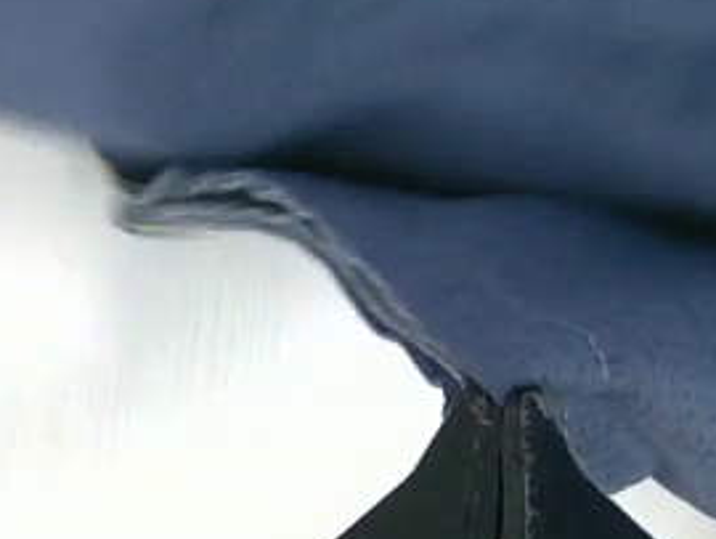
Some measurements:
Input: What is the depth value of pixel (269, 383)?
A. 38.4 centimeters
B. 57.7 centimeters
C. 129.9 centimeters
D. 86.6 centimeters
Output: A
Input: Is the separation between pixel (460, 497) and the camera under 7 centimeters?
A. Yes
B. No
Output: B
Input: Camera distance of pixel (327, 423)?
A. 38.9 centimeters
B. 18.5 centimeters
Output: A
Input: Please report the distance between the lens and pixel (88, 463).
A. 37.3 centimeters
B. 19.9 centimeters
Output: A
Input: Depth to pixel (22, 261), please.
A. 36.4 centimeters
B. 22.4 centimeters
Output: A
